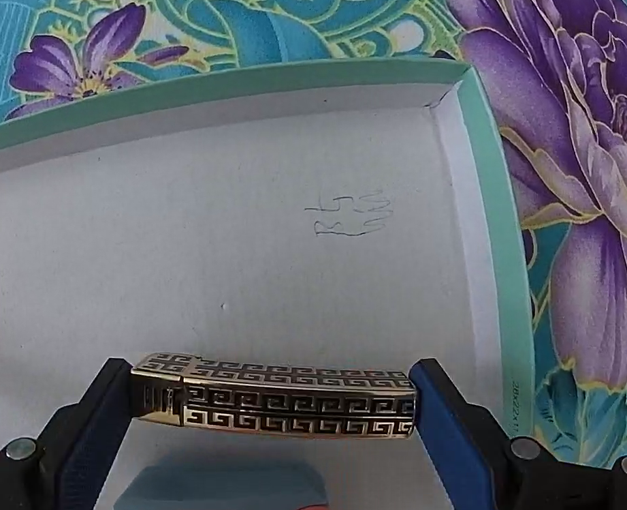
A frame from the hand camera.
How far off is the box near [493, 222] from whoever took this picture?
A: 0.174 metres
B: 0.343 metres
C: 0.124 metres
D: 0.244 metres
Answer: C
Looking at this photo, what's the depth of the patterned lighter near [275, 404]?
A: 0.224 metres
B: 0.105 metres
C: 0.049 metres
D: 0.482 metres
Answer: B
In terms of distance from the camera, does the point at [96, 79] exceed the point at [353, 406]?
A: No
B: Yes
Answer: B
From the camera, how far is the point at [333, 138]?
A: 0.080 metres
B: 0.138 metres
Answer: B
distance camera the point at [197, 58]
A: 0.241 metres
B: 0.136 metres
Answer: B
